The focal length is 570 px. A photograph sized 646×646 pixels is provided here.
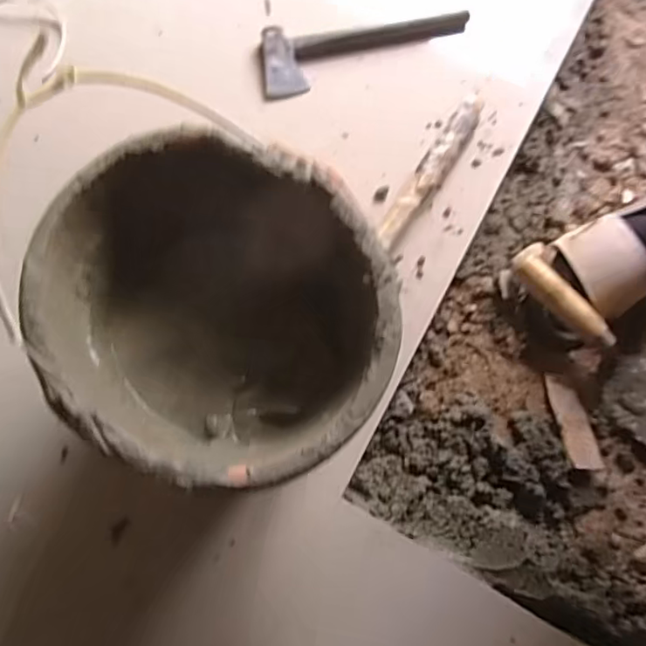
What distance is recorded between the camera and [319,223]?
54.0cm

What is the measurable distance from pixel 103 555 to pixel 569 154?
2.236ft

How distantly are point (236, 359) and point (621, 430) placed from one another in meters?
0.413

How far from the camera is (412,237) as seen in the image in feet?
2.088

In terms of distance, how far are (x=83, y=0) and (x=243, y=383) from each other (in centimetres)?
53.6

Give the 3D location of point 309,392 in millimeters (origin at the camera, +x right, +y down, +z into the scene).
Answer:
(-12, 57, 510)

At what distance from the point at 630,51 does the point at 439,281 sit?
0.446 meters

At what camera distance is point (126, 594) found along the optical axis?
54.7cm

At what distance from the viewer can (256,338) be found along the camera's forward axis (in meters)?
0.532

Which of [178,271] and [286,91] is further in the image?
[286,91]

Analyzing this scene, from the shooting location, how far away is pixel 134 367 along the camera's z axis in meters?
0.509

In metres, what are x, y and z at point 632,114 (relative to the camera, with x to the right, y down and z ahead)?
(0.408, -0.276, 0.726)

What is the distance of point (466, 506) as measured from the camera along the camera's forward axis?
0.596m

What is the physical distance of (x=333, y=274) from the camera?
538 millimetres

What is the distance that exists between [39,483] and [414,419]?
37.3 centimetres

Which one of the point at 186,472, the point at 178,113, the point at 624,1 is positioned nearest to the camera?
the point at 186,472

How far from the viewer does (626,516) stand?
2.011 feet

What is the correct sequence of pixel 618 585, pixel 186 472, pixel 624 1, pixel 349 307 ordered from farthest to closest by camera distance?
1. pixel 624 1
2. pixel 618 585
3. pixel 349 307
4. pixel 186 472

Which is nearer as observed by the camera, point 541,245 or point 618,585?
point 618,585

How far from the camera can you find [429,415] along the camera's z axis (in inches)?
24.66

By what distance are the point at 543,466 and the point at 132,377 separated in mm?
420

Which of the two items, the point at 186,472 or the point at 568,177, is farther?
the point at 568,177

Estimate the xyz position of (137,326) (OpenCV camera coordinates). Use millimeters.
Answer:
(-167, 0, 521)
